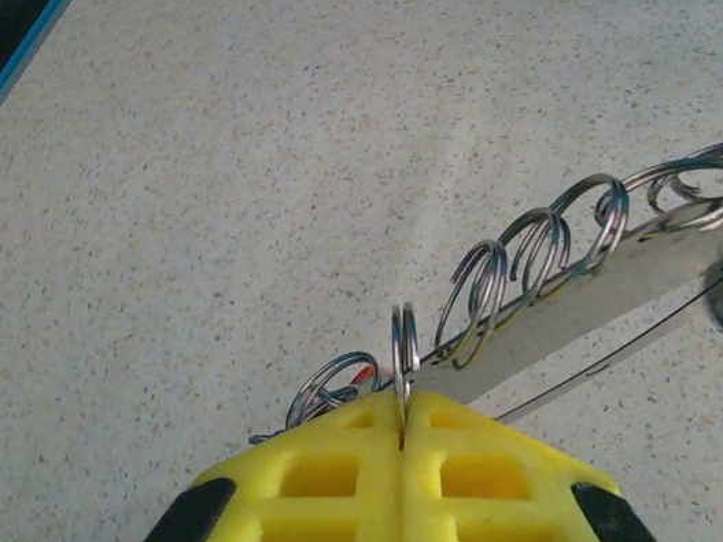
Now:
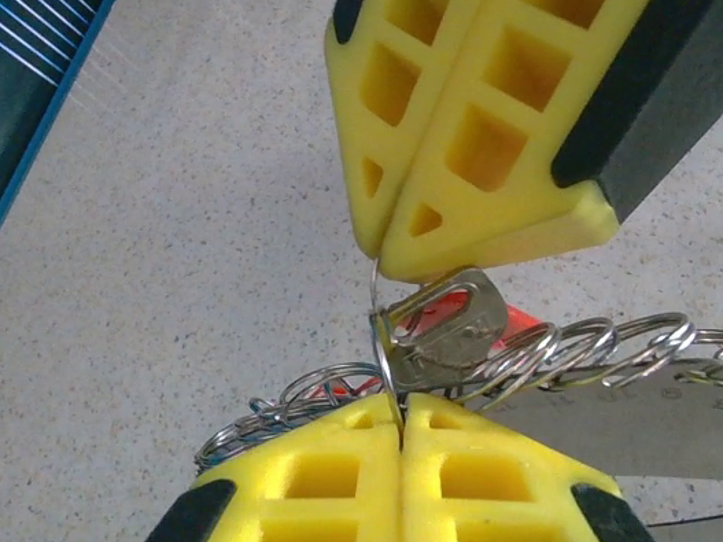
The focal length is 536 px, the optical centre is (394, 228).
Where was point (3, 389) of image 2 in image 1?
[113, 89]
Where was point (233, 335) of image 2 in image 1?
[367, 72]
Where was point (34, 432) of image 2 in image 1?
[149, 128]
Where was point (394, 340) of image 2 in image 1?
moved
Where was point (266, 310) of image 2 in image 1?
[403, 56]
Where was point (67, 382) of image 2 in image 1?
[185, 91]
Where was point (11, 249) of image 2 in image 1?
out of view
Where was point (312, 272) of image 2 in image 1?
[453, 30]
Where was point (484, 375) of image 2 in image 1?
moved
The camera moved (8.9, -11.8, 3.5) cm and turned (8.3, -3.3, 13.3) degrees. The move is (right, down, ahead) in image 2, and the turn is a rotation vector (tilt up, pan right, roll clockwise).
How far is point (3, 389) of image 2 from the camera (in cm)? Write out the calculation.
Match in image 1: (113, 89)
Lens distortion: small
Without the rotation = (113, 89) rotated by (-8.3, 3.3, -13.3) degrees = (141, 233)
Shift in y = 233 − 389 = -156 px
Pixels from centre = 233 − 228 = 5 px
Depth = (focal length × move down − pixels from centre × move ahead) / shift = (536 × (-11.8) − 5 × 3.5) / (-156) = (-6324.8 − 17.5) / (-156) = -6342.3 / (-156) = 40.7 cm
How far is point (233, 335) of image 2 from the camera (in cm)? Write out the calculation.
Match in image 1: (367, 72)
Lens distortion: small
Without the rotation = (367, 72) rotated by (-8.3, 3.3, -13.3) degrees = (373, 159)
Shift in y = 159 − 335 = -176 px
Pixels from centre = 159 − 228 = -69 px
Depth = (focal length × move down − pixels from centre × move ahead) / shift = (536 × (-11.8) − (-69) × 3.5) / (-176) = (-6324.8 − (-241.5)) / (-176) = -6083.3 / (-176) = 34.6 cm
